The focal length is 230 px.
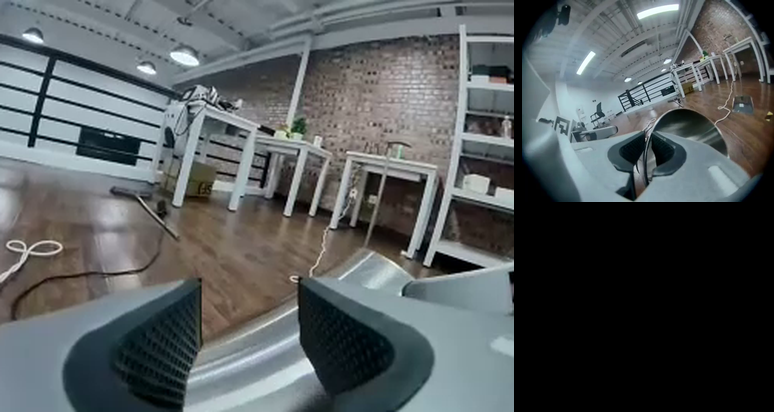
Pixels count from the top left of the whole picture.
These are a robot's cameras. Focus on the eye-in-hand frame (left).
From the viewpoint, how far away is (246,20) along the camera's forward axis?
3.295 meters

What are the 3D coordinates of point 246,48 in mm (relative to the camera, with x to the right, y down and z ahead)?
(-193, -3201, 4040)

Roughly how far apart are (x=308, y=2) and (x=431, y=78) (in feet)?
6.645

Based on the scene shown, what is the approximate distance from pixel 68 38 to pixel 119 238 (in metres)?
6.073

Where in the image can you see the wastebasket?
(251, 395)

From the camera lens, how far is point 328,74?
9.247 ft

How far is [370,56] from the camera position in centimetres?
238.2

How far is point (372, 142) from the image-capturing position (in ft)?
7.986

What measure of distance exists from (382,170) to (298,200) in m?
1.420

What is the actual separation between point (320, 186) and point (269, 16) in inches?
115.34

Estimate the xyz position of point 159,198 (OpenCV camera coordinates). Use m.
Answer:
(-0.723, -0.044, 1.636)

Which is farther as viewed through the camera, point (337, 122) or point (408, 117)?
point (337, 122)

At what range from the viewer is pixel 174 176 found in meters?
1.859

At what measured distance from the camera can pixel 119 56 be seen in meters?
4.444

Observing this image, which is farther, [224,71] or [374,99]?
[224,71]

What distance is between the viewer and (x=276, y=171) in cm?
315.2

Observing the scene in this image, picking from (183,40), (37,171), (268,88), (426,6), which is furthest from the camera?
(183,40)

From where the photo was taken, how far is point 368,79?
7.948 ft
